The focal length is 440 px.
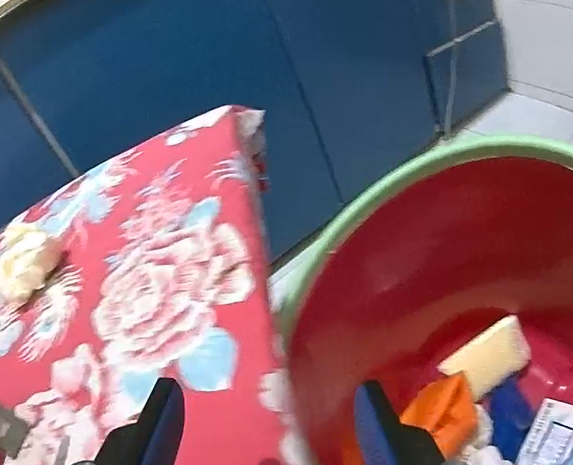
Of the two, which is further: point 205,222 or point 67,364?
point 205,222

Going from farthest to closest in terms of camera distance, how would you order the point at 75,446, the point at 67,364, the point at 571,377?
the point at 571,377, the point at 67,364, the point at 75,446

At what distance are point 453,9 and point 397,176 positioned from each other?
100.0cm

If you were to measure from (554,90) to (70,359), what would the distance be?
1.43m

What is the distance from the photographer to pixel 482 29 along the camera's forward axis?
109.6cm

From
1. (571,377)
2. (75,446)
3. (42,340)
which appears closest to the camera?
(75,446)

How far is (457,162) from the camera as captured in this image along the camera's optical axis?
0.28 meters

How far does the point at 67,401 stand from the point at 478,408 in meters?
0.34

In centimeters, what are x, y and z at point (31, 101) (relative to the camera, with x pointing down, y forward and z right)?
(-22.3, 59.3, -40.5)

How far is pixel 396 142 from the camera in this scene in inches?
42.94

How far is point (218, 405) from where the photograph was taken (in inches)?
7.25

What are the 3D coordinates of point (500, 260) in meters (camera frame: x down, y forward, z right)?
(0.019, 0.328, 0.177)

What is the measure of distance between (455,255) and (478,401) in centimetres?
16.7

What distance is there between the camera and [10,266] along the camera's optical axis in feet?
1.00

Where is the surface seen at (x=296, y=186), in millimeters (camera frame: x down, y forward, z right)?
(-102, 970, 23)

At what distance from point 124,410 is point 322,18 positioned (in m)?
0.84

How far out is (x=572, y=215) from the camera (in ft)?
0.80

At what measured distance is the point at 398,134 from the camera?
1.08m

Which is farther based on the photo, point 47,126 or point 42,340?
point 47,126

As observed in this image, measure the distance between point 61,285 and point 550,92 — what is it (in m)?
1.40

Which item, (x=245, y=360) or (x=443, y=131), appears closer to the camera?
(x=245, y=360)

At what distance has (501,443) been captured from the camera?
325mm

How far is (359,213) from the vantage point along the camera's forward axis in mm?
297
